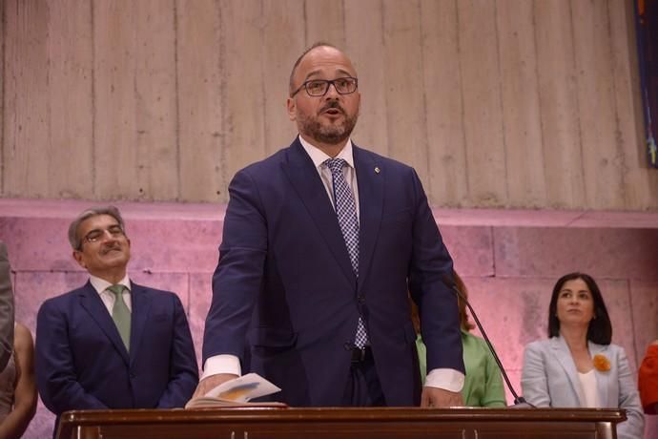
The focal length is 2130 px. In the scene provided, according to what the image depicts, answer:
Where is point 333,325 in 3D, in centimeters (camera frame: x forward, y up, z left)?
(509, -25, -1)

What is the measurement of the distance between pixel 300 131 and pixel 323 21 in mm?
4466

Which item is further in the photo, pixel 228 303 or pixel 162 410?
pixel 228 303

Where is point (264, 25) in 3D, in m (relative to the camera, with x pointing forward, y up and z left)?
(9.96, 0.91, 0.30)

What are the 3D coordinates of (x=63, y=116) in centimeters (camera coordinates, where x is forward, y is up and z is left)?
(937, 45, 117)

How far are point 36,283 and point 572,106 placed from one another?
2817mm

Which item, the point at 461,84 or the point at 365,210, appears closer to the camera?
the point at 365,210

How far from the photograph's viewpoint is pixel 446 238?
1187 centimetres

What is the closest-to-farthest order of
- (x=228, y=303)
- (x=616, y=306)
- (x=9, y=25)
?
(x=228, y=303) < (x=9, y=25) < (x=616, y=306)

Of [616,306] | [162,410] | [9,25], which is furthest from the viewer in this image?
[616,306]

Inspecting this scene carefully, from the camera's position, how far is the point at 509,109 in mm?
10359

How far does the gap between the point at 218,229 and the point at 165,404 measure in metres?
3.70

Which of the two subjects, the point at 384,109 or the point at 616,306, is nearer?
the point at 384,109

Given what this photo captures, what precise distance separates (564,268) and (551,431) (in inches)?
323

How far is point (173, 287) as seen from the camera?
35.8 feet

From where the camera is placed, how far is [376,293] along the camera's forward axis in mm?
5227

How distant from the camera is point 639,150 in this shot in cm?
1050

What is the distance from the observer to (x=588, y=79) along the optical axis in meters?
10.6

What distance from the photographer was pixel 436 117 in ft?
33.5

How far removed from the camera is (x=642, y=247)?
12.3m

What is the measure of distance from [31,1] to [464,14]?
2190 millimetres

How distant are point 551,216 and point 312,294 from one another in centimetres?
537

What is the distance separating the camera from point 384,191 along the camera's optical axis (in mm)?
5512
